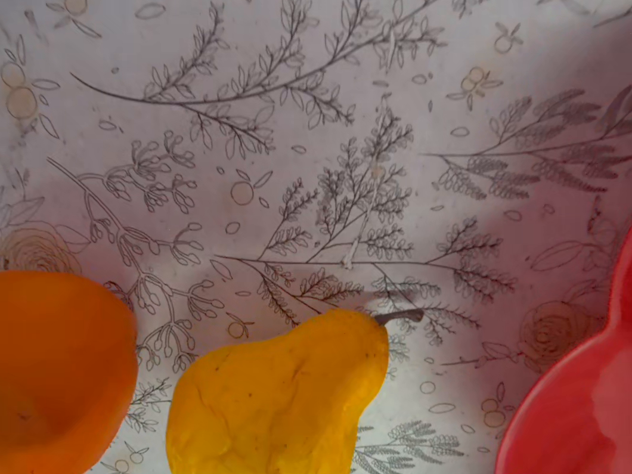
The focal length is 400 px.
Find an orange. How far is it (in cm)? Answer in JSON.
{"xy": [7, 383], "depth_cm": 12.1}
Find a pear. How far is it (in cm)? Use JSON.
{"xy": [273, 428], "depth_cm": 12.4}
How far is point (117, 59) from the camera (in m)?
0.157
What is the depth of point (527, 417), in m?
0.129
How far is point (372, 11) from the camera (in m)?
0.147
